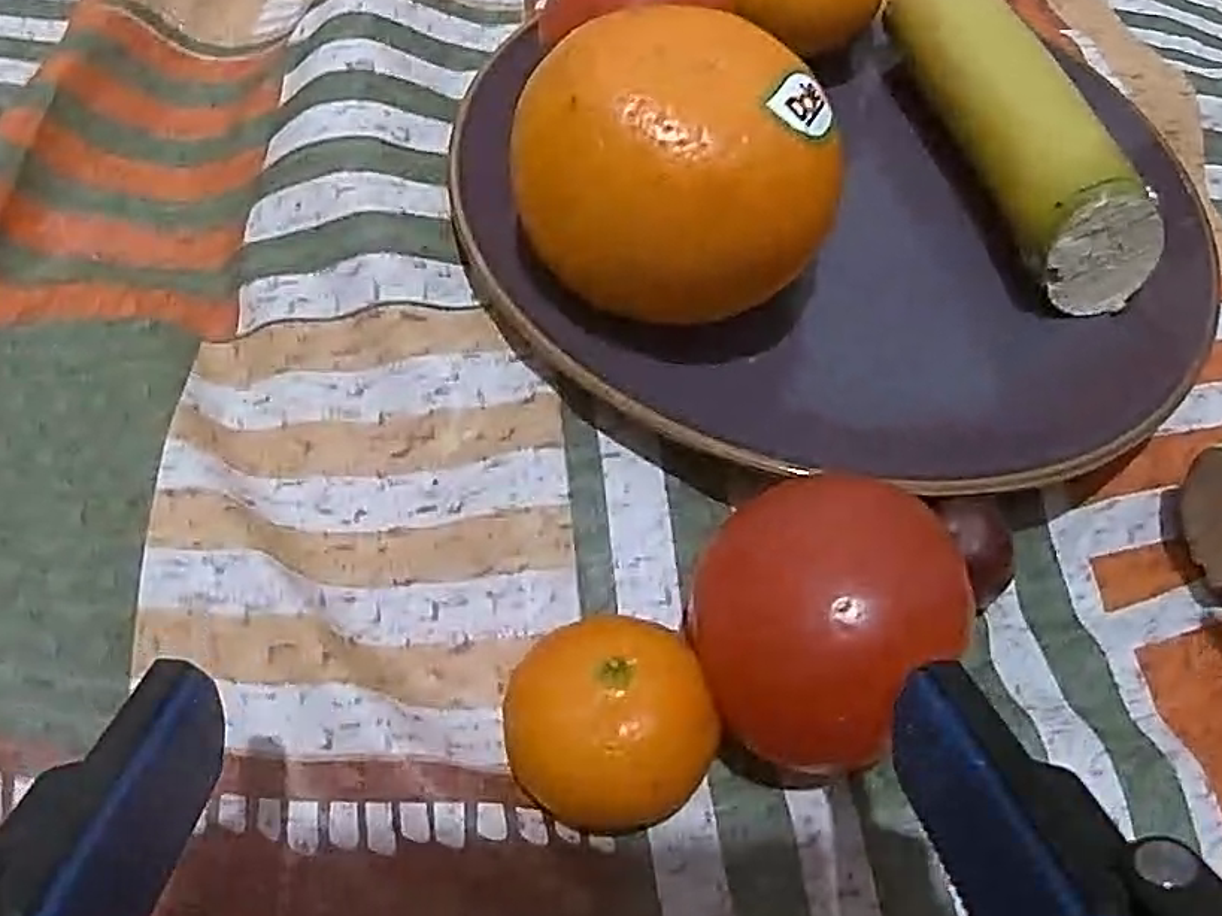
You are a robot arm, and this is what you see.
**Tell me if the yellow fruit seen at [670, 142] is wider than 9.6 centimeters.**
Nope.

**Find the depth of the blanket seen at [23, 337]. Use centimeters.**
18.7

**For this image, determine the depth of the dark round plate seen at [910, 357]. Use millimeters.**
189

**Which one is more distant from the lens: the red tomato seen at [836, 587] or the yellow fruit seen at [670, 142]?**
yellow fruit

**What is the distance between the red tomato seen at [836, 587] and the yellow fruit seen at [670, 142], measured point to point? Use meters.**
0.080

